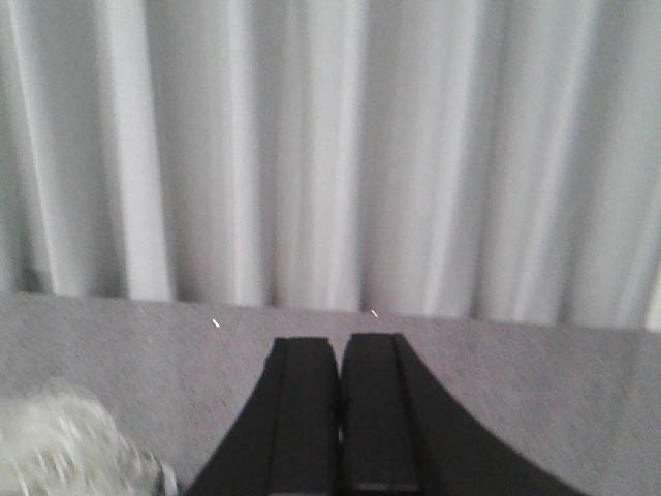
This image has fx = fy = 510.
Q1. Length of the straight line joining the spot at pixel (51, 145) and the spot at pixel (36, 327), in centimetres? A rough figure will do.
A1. Looks like 23 cm.

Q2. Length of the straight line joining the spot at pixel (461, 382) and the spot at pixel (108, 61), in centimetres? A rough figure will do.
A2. Looks like 57 cm.

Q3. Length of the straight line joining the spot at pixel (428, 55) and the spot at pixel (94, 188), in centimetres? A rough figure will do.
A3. Looks like 48 cm.

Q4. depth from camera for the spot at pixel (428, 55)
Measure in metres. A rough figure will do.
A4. 0.61 m.

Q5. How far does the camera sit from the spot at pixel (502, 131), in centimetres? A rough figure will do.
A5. I'd say 65 cm.

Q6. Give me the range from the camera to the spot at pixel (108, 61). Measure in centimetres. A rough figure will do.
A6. The spot at pixel (108, 61) sits about 63 cm away.

